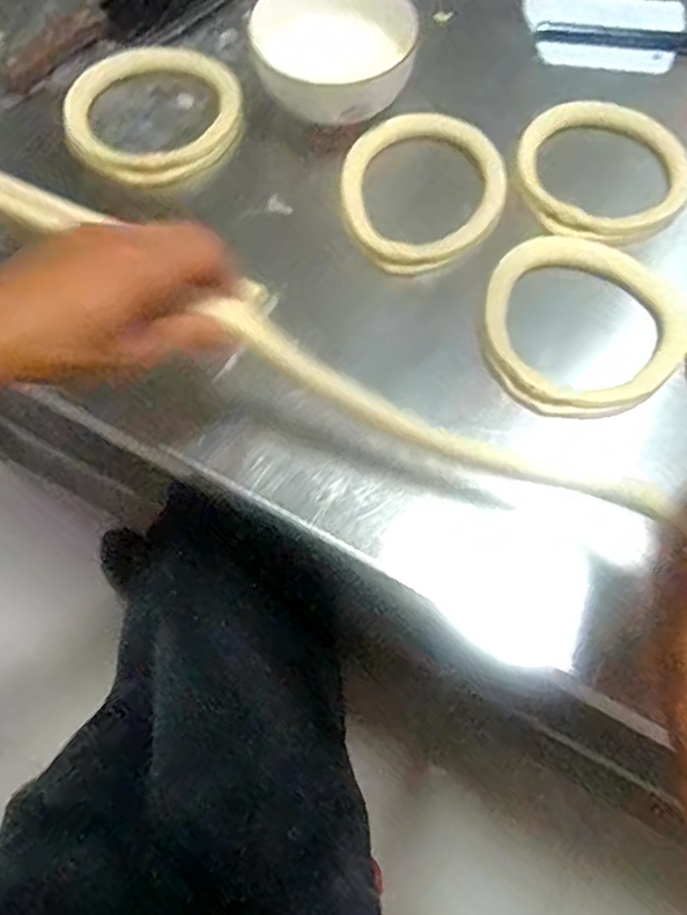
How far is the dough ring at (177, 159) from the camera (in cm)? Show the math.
Opposite edges: (61, 117), (244, 117)
Actual span ~ 16.5 cm
Span in the image = 244 - 61 = 183 px
Focal length ~ 710 px
Depth = focal length * actual span / span in the image = 710 * 16.5 / 183 = 64.0 cm
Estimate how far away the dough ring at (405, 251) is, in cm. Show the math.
Opposite edges: (340, 193), (507, 193)
Actual span ~ 14.0 cm
Span in the image = 507 - 340 = 167 px
Depth = focal length * actual span / span in the image = 710 * 14.0 / 167 = 59.5 cm
